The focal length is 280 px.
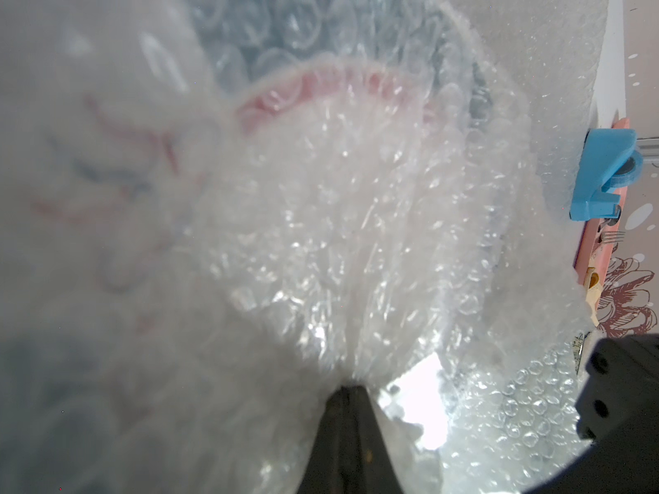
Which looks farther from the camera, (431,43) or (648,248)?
(648,248)

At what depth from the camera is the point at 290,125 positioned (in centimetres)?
6.5

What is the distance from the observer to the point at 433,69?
0.268 feet

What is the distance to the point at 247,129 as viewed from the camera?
6.2 centimetres

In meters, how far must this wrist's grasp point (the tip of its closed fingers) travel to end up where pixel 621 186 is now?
0.390

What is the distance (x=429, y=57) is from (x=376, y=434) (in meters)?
0.100

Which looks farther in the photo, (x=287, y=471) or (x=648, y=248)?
(x=648, y=248)

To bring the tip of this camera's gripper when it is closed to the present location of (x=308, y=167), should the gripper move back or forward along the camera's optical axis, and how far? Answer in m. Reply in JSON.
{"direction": "back", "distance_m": 0.028}

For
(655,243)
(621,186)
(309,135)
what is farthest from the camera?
(655,243)

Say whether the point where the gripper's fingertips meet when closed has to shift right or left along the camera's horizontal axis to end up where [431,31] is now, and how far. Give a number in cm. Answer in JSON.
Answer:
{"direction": "right", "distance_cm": 2.5}

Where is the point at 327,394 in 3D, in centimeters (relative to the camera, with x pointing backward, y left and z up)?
(-8.5, 0.0, -4.2)

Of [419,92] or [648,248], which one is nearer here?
[419,92]

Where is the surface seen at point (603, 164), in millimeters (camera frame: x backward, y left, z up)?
(-293, -310, 87)

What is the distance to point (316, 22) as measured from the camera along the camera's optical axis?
6.4cm

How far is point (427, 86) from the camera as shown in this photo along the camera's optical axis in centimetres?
8.2

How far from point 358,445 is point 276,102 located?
0.079m

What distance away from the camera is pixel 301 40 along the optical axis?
0.063 metres

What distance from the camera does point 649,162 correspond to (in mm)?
616

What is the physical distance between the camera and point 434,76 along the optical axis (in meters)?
0.082

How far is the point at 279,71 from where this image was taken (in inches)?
2.44

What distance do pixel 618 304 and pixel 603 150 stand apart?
52.8cm

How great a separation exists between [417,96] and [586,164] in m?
0.359

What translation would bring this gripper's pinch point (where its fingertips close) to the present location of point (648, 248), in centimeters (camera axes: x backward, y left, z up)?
(-49.4, -72.5, 4.5)

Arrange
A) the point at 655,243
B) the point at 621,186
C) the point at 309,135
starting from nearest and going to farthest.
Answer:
the point at 309,135
the point at 621,186
the point at 655,243

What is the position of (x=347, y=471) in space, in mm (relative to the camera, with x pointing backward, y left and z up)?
(-65, -4, -49)
